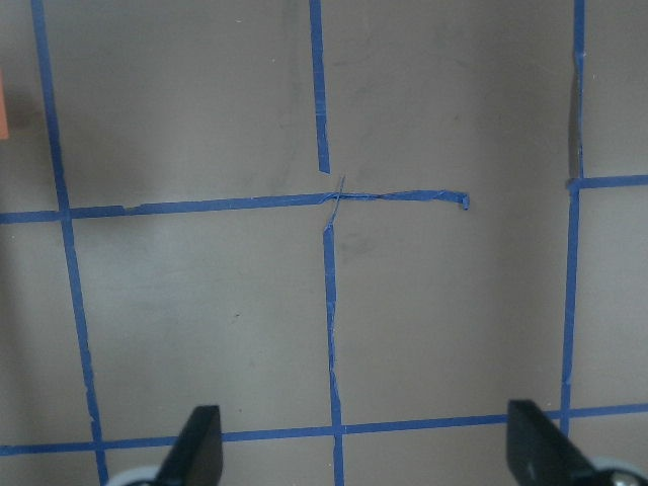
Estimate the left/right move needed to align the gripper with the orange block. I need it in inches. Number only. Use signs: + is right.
-10.3

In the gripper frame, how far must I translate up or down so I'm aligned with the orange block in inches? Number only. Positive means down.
-5.2

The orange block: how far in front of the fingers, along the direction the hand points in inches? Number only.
8.4

